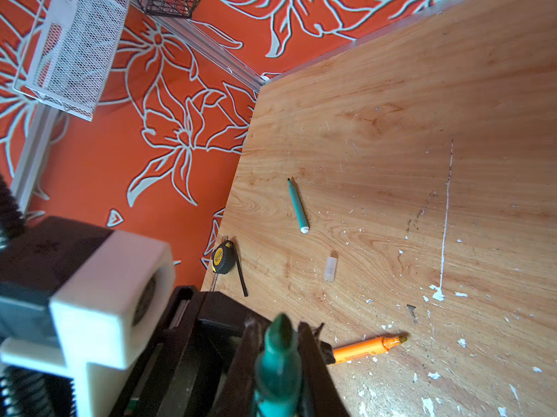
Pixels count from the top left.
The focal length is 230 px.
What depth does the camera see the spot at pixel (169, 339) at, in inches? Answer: 5.2 in or so.
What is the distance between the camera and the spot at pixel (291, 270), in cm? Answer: About 43.8 cm from the camera.
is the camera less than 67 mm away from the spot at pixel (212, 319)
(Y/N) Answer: N
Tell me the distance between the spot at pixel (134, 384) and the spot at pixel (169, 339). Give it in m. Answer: Straight line: 0.022 m.
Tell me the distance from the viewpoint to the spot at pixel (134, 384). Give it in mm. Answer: Around 115 mm.
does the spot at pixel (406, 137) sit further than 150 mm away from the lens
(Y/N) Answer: Y
